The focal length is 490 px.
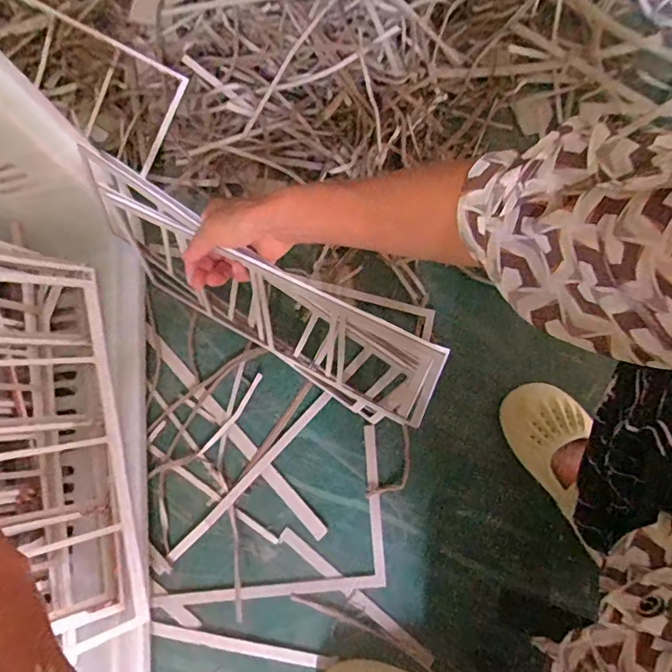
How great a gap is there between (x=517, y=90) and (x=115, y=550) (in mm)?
831

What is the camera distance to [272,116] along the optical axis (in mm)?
677

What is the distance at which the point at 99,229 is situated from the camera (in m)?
0.647

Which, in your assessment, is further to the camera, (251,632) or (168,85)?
(168,85)

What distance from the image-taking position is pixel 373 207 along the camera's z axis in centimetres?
35.9

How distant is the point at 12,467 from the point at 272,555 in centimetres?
29.7

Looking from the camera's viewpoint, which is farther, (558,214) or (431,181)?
(431,181)

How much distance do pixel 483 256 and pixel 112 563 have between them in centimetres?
48.6

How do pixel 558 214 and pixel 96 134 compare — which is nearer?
pixel 558 214

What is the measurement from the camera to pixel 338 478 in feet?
1.922

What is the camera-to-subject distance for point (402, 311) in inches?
25.51

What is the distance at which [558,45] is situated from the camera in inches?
30.06

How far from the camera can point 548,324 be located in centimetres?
29.0

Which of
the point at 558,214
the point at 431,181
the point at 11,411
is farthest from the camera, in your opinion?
the point at 11,411

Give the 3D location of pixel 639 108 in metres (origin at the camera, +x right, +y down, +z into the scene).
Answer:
(0.462, -0.346, 0.742)

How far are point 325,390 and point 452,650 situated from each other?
31.9cm

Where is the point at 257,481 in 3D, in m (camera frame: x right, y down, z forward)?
(-0.093, 0.172, 0.577)

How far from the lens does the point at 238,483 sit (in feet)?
1.905

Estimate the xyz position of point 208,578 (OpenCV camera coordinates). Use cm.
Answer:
(-14.5, 27.5, 55.4)

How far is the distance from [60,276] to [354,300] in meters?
0.359

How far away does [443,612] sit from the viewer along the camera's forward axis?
54.7 cm

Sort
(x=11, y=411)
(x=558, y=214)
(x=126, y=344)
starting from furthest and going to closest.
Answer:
(x=126, y=344) → (x=11, y=411) → (x=558, y=214)

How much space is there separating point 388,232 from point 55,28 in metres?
0.618
